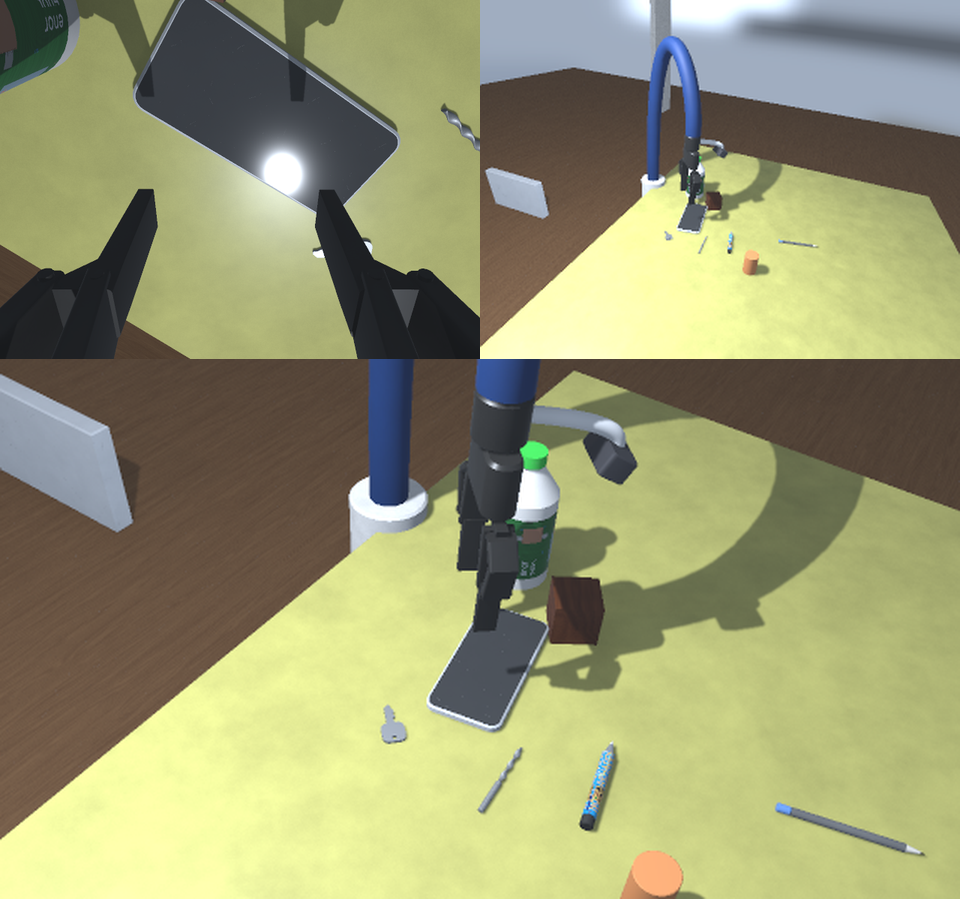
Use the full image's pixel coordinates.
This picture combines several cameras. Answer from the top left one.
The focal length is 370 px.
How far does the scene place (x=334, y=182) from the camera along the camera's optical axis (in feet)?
0.787

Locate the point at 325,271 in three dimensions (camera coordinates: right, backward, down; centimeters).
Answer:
(6.6, -28.7, 7.1)

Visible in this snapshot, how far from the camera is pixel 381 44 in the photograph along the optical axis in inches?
8.13

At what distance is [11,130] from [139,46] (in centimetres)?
10.3

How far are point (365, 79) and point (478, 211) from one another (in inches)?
5.12

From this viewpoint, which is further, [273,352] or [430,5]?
[273,352]

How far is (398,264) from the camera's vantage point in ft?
0.926

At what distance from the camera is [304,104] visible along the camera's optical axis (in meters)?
0.215

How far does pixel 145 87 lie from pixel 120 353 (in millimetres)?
1519

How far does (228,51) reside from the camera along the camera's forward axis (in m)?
0.202

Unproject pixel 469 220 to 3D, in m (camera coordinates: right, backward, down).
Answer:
(0.161, -0.261, 0.029)

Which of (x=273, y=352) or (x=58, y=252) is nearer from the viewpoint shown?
(x=58, y=252)

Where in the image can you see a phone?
(260,107)

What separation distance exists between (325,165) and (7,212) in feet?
0.743

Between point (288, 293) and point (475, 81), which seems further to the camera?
point (288, 293)

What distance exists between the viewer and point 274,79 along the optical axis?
20.9cm

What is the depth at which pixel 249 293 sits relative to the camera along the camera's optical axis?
11.82 inches

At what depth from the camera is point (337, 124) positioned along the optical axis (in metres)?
0.221
